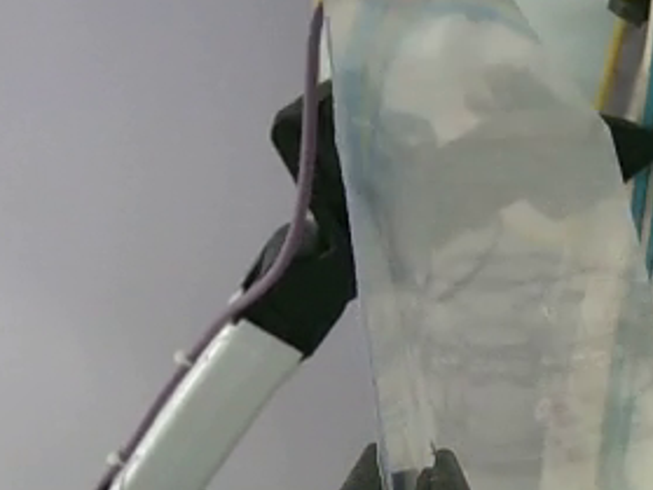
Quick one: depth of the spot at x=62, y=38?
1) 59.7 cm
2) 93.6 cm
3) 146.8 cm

2) 93.6 cm

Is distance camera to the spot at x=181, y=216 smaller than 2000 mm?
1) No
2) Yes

2) Yes

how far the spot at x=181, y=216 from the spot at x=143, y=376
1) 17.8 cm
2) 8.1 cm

1) 17.8 cm

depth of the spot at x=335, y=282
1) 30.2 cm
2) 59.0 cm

2) 59.0 cm

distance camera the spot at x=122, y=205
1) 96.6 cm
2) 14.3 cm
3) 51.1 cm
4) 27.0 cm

1) 96.6 cm

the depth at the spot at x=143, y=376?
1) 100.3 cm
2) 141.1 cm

1) 100.3 cm

